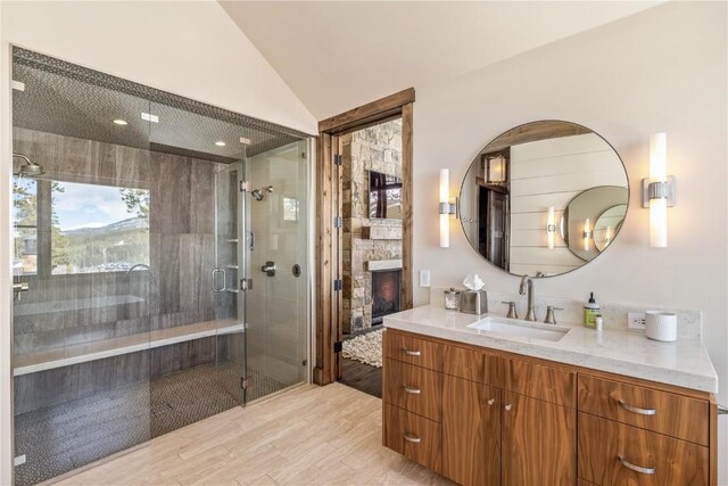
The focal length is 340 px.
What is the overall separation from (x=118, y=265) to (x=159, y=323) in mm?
1172

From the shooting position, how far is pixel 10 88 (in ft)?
5.92

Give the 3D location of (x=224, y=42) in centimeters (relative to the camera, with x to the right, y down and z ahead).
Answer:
(-108, -155, 264)

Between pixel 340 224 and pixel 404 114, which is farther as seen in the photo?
pixel 340 224

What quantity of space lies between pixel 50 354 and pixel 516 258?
10.8 ft

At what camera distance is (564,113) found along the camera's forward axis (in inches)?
77.5

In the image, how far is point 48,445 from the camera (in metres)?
2.16

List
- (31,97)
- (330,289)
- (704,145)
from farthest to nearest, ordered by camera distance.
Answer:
(330,289), (31,97), (704,145)

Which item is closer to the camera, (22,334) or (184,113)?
(22,334)

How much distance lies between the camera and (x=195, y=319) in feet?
12.5

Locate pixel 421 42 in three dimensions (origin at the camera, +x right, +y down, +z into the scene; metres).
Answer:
(0.38, -1.32, 2.25)

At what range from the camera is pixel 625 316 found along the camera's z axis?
1.76 m

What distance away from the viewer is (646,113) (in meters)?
1.72

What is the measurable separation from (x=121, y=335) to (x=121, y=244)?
81cm

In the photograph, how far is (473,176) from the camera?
2338 millimetres

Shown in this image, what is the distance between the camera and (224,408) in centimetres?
283

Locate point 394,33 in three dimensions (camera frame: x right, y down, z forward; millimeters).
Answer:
(200, -1388, 2266)

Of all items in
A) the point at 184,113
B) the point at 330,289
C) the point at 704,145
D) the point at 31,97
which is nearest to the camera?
the point at 704,145

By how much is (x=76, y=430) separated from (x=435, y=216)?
2944 millimetres

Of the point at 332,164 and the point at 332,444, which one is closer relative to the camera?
the point at 332,444

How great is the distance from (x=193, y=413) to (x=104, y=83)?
8.01ft

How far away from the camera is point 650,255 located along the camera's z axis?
5.63 feet

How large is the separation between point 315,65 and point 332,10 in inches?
20.7
